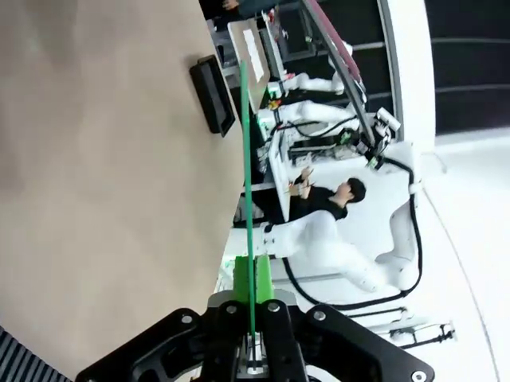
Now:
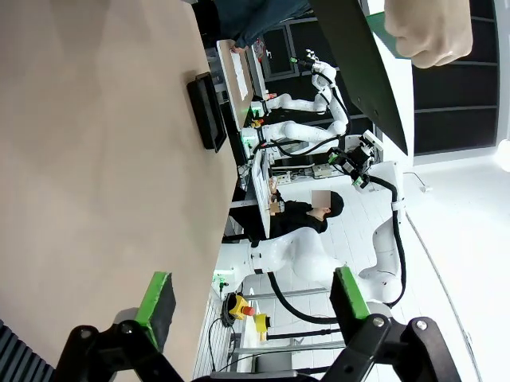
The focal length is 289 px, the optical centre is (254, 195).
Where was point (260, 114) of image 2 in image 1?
[278, 95]
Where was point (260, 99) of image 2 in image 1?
[277, 80]
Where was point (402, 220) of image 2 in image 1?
[419, 203]
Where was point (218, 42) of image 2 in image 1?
[229, 24]
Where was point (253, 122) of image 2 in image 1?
[269, 103]
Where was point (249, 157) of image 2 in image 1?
[266, 140]
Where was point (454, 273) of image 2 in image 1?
[475, 257]
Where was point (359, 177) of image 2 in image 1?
[374, 158]
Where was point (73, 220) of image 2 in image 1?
[62, 216]
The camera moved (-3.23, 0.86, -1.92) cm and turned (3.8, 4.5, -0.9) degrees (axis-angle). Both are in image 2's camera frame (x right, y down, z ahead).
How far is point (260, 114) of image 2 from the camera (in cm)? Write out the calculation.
Same point in image 1: (278, 95)
Lens distortion: small
Without the rotation = (278, 95) rotated by (-3.8, -4.5, 0.9) degrees = (256, 117)
Parallax in x = 256 - 260 = -4 px, too small to triangulate
Estimated depth: about 255.7 cm
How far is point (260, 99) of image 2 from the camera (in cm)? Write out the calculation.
Same point in image 1: (277, 80)
Lens distortion: too large to triangulate
Estimated depth: about 280.7 cm
